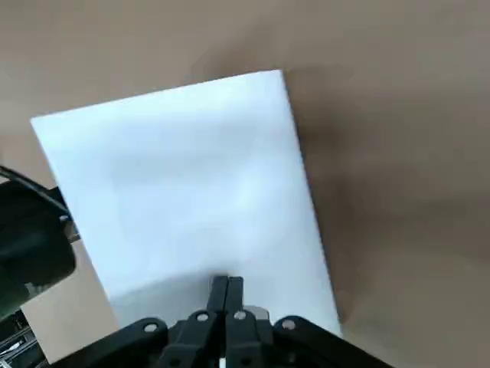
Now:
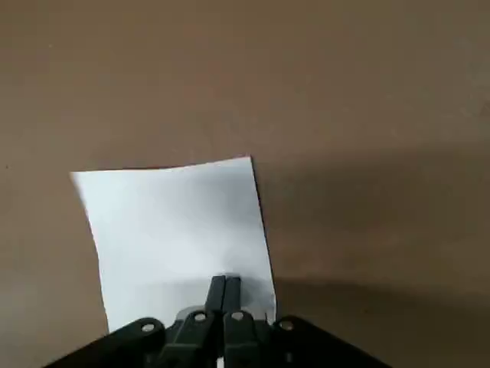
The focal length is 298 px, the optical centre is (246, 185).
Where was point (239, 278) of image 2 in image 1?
on the gripper
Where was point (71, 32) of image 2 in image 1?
out of view
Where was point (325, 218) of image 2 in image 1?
[342, 102]
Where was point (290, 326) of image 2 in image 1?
on the gripper
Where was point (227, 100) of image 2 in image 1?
[267, 24]
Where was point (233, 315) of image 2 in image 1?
on the gripper
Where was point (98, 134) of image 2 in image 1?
[164, 65]
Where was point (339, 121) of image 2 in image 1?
[351, 30]
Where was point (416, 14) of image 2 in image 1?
out of view
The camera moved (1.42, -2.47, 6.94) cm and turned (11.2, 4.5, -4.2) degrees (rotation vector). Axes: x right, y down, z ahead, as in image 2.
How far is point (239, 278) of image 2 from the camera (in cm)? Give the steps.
Match in image 1: it moves with the camera, so can't triangulate
Depth: about 14.9 cm
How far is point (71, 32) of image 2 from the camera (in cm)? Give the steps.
Match in image 1: out of view, so can't triangulate
Depth: about 20.8 cm
